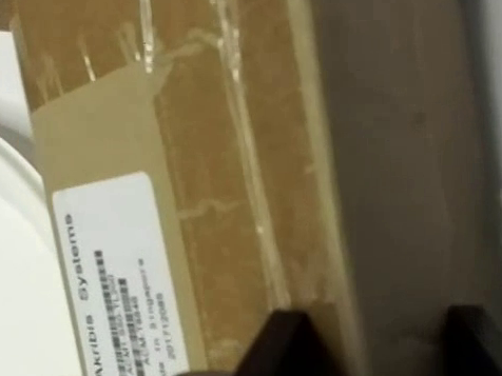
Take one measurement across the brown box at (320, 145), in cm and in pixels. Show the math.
Real size: about 11.2 cm
Opposite edges: (49, 190), (477, 120)
Size in the image = sqrt((477 - 49)^2 + (190 - 120)^2) = 434 px
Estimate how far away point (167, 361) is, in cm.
19.1
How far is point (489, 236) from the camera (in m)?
0.193
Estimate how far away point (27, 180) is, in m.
0.277
